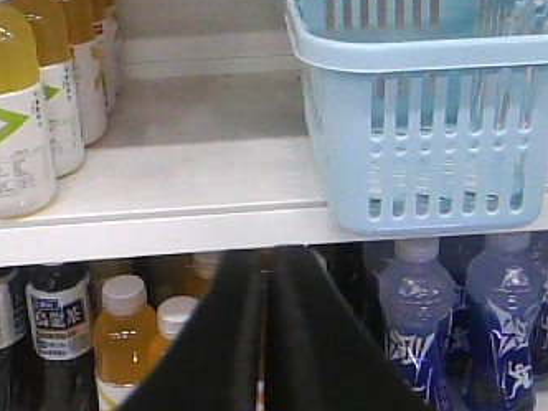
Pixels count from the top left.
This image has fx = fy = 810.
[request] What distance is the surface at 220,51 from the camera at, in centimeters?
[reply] Close to 92.9 centimeters.
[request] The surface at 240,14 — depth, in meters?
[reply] Somewhere near 0.912 meters.
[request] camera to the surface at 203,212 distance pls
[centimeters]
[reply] Looks like 64.0 centimeters.
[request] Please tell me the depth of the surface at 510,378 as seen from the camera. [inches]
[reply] Approximately 31.9 inches.
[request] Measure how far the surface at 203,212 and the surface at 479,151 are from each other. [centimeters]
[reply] I'd say 21.7 centimeters.
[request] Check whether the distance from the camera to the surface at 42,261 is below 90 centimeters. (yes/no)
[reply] yes
